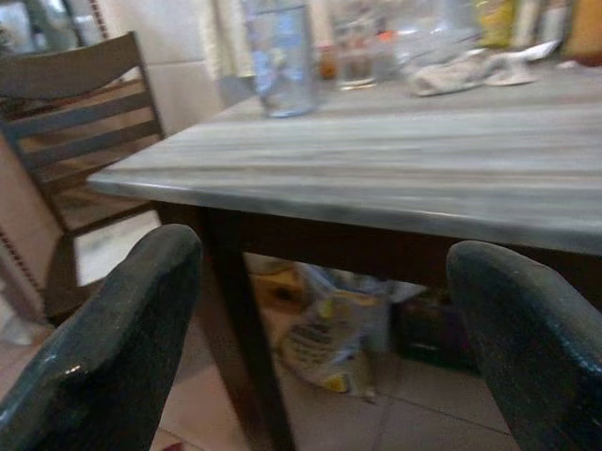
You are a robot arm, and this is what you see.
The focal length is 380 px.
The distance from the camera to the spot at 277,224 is 31.7 cm.
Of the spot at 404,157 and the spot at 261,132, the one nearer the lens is the spot at 404,157.
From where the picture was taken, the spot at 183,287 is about 8.5 cm away.
